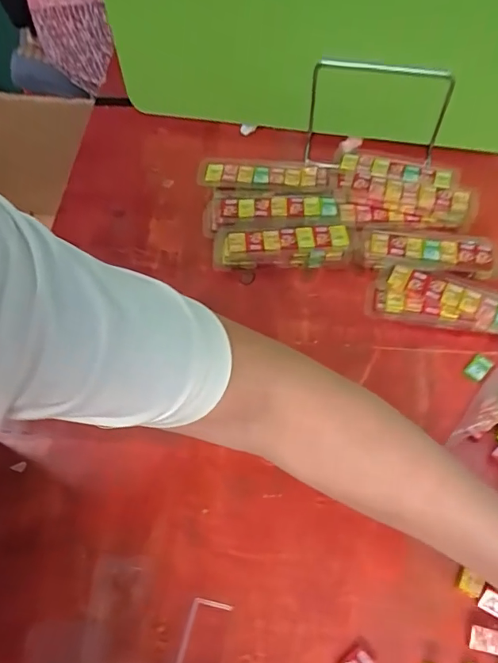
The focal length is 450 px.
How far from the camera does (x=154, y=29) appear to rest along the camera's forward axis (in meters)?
0.522

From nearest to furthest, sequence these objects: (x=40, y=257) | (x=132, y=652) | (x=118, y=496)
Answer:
(x=40, y=257)
(x=132, y=652)
(x=118, y=496)

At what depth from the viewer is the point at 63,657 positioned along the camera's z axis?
0.930 feet

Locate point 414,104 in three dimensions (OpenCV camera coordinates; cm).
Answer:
(19.1, -25.0, 56.9)

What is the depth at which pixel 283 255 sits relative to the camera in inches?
18.72

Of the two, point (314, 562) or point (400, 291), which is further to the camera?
point (400, 291)

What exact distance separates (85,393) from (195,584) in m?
0.191

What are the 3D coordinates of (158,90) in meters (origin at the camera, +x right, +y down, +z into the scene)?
(-0.108, -0.280, 0.619)

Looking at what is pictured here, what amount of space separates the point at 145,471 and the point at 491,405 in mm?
299

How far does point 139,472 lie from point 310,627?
0.584 feet

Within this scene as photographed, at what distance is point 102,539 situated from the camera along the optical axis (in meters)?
0.327

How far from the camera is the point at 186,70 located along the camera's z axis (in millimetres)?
561

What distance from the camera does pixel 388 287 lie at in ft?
1.472

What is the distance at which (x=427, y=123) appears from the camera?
1.931 feet

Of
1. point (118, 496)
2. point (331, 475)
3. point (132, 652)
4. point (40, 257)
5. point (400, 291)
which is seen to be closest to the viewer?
point (40, 257)

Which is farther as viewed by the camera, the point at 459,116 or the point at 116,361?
the point at 459,116

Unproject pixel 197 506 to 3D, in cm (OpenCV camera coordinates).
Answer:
(-4.2, 14.1, 34.2)

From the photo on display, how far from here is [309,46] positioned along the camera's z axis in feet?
1.798

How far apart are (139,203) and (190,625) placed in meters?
0.455

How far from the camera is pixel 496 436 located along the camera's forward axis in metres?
0.363

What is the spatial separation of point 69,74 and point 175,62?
73.0 centimetres

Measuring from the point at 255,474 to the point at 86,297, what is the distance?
0.698 ft

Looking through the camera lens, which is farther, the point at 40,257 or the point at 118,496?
the point at 118,496
